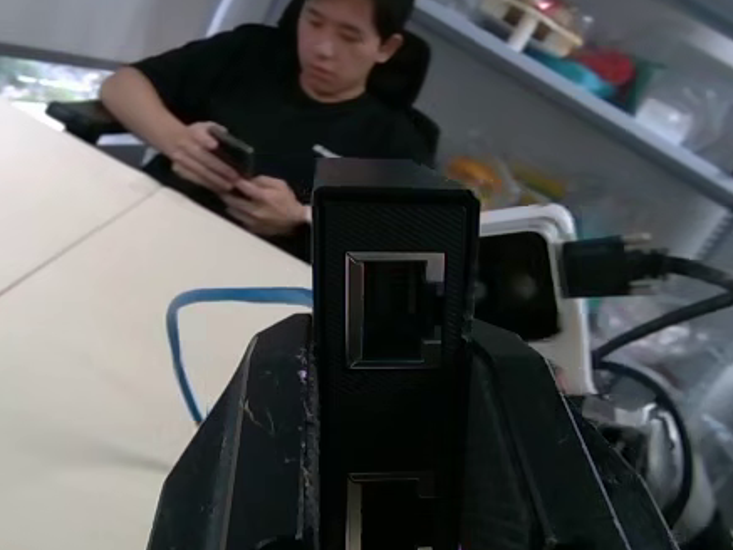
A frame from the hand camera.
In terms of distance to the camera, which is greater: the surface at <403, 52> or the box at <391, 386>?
The surface at <403, 52>
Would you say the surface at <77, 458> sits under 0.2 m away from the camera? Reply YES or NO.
NO
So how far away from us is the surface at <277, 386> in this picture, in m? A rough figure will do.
0.07 m
